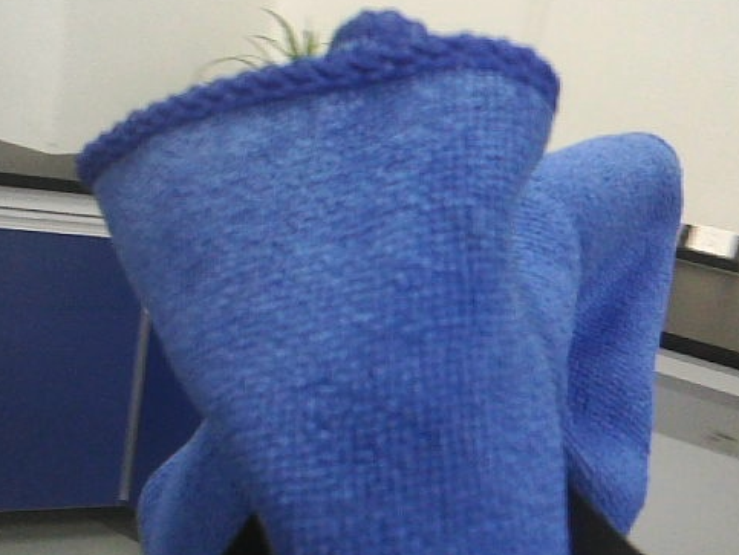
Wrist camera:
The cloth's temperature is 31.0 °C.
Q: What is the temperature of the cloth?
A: The cloth's temperature is 31.0 °C.
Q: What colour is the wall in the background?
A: The wall is a pale off-white.
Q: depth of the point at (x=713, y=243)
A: The depth of the point at (x=713, y=243) is 170.0 centimetres.
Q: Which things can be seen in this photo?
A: A cloth, some plant leaves, dark blue panels, a pale wall and grey surfaces can be seen.
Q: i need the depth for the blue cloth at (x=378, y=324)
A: The distance from the camera to the blue cloth at (x=378, y=324) is 8.0 centimetres.
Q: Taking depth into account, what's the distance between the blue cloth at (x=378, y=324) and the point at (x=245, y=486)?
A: Between the blue cloth at (x=378, y=324) and the point at (x=245, y=486), the distance is 2.3 centimetres.
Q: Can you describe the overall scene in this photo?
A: A folded fabric item with a stitched edge is held up close to the camera and fills most of the view. Behind it are a pale wall, dark blue panels on the left and grey surfaces on the right. The tips of a green plant's leaves show above the fabric.
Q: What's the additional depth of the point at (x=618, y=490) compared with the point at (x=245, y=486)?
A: Compared with the point at (x=245, y=486), the point at (x=618, y=490) is farther from the lens by 3.3 centimetres.
